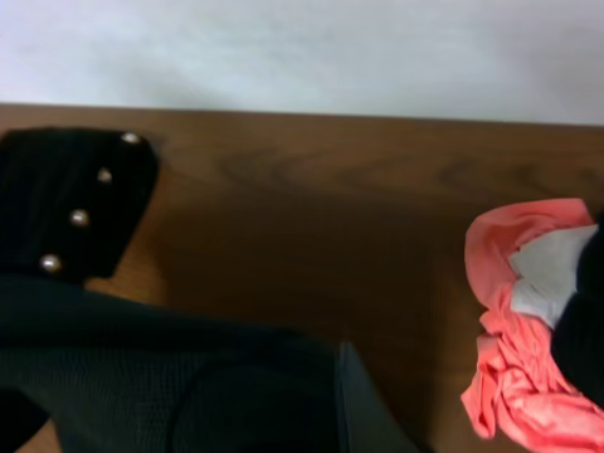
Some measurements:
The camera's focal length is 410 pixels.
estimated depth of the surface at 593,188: 0.47 m
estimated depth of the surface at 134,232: 0.64 m
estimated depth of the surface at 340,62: 0.52 m
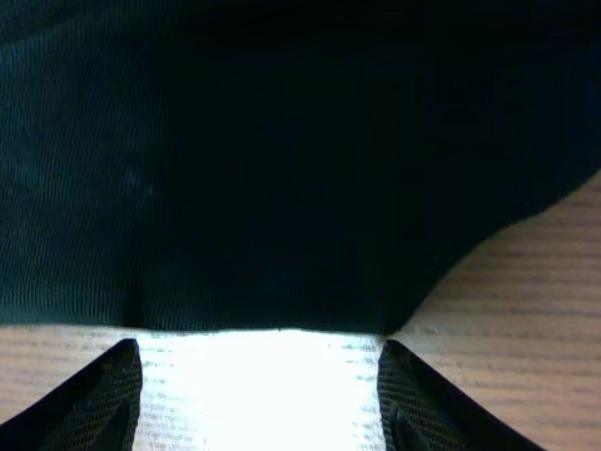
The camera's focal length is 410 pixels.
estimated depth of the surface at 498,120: 0.09 m
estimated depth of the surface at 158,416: 0.12 m
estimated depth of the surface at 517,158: 0.09 m
